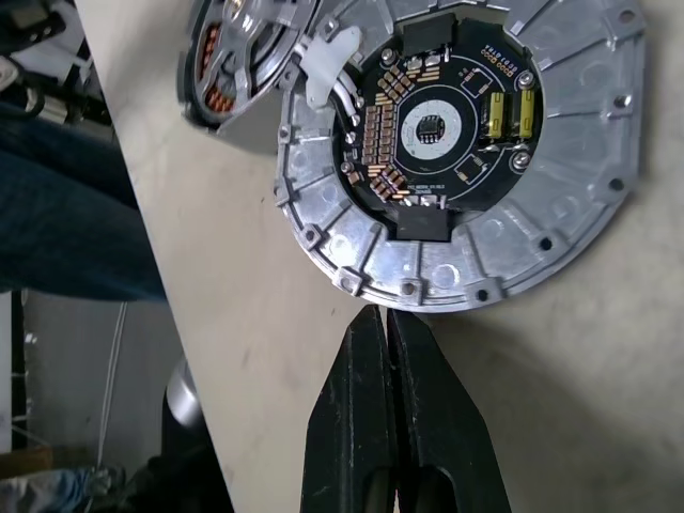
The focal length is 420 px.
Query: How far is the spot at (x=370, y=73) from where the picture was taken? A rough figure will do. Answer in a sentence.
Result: That's 11cm.
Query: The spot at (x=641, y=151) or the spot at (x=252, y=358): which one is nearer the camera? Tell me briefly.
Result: Going with the spot at (x=641, y=151).
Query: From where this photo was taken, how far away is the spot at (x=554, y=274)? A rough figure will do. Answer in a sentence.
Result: The camera is 8cm from the spot at (x=554, y=274).
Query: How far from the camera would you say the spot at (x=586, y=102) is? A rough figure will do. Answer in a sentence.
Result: That's 8cm.
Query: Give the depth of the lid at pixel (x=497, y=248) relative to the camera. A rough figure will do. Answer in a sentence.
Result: I'd estimate 9cm.
